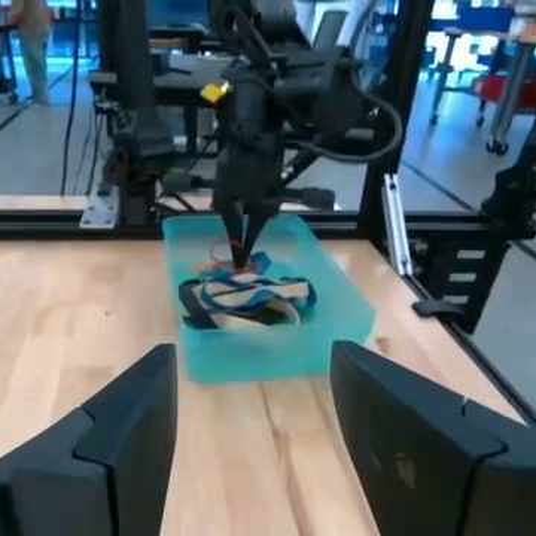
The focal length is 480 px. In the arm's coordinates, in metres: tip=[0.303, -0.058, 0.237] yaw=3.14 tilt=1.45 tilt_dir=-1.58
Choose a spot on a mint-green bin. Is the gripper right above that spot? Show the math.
Mint-green bin: pixel (277, 352)
Going straight down, the gripper lands: below the image
Gap right in the image ≈ 0.066 m
Gap up in the image ≈ 0.274 m
Image right, in the arm's axes = (cos(yaw), sin(yaw)) = (cos(3.14), sin(3.14)) = (-1.000, 0.002)
Image up, in the arm's axes = (-sin(yaw), cos(yaw)) = (-0.002, -1.000)
Move = gap right × image right + gap up × image up = 0.066 × (-1.000, 0.002) + 0.274 × (-0.002, -1.000) = (-0.067, -0.274) m
Goal = tip + move = (0.303, -0.058) + (-0.067, -0.274) = (0.236, -0.332) m
Distance to move = √((-0.067)² + (-0.274)²) = 0.282 m
Lined up (within 0.02 m)? 0.282 ≥ 0.02, so no
